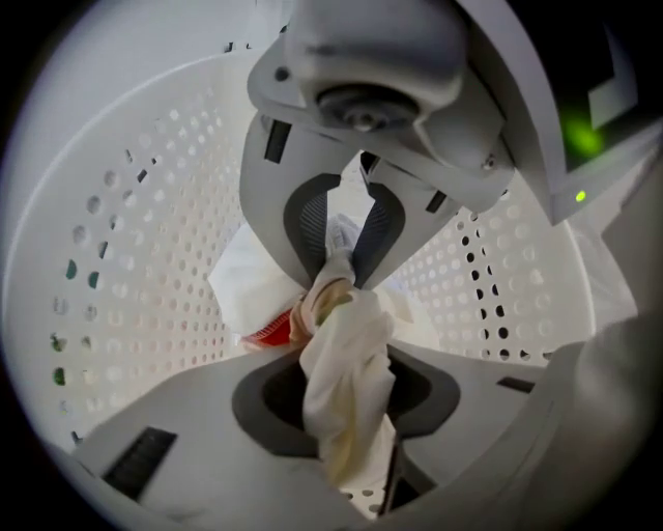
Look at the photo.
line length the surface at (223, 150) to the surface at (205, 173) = 80 mm
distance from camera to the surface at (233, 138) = 281 mm
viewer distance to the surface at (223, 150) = 261 mm
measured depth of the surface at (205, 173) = 232 mm
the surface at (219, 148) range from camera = 262 mm
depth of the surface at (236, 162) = 259 mm
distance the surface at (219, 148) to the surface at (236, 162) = 86 mm
